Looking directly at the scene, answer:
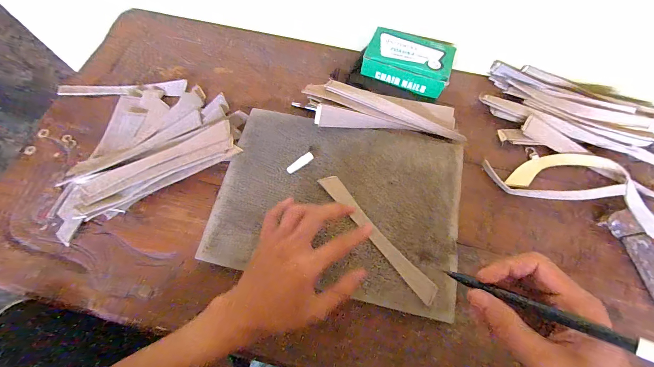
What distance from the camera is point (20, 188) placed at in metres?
0.36

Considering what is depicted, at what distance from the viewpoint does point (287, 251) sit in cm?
27.4

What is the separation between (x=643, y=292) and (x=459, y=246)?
0.695ft

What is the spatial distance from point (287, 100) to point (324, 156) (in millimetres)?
117

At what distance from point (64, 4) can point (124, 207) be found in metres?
0.78

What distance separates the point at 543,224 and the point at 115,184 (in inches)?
20.38

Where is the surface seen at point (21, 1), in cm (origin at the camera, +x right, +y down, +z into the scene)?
(-70.4, -42.0, 66.0)

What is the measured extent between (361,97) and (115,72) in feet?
1.25

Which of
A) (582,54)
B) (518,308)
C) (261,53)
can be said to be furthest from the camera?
(582,54)

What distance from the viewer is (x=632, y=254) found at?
33.8cm

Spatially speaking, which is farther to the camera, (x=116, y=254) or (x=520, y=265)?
(x=116, y=254)

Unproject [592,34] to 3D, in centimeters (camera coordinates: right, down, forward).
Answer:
(57.1, -32.0, 61.6)

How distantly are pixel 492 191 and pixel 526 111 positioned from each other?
0.424 ft

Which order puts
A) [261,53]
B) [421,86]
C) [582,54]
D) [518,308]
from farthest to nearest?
[582,54] > [261,53] > [421,86] > [518,308]

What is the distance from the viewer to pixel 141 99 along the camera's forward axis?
406 millimetres

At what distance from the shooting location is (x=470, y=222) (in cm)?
35.1

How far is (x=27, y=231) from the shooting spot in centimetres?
34.6

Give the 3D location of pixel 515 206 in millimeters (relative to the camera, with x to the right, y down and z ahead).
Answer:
(239, 29, 363)

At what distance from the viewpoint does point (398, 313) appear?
1.012 ft

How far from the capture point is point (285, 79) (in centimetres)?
44.1

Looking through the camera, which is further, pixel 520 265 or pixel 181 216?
pixel 181 216

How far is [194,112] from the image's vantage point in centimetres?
40.2

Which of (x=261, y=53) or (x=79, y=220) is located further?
(x=261, y=53)
